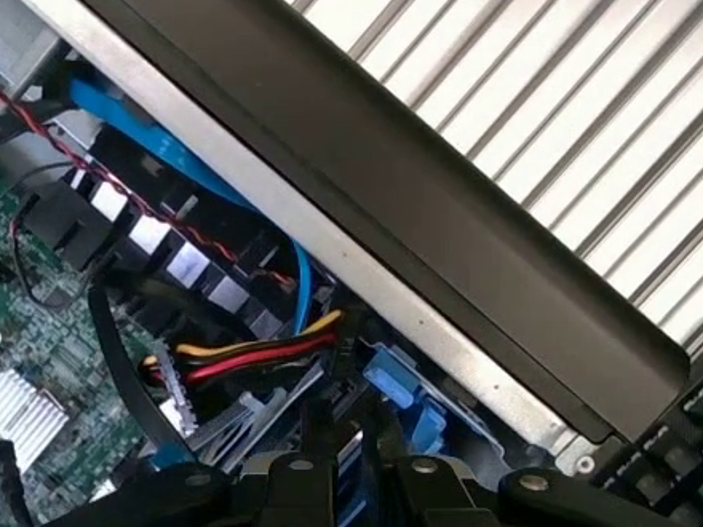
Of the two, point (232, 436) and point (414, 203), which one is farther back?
Point (232, 436)
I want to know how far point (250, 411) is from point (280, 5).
15.9 cm
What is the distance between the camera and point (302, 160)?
17.1 cm
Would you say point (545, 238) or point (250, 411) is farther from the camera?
Point (250, 411)
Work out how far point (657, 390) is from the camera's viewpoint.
18.0 cm
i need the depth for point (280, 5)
17.3 cm
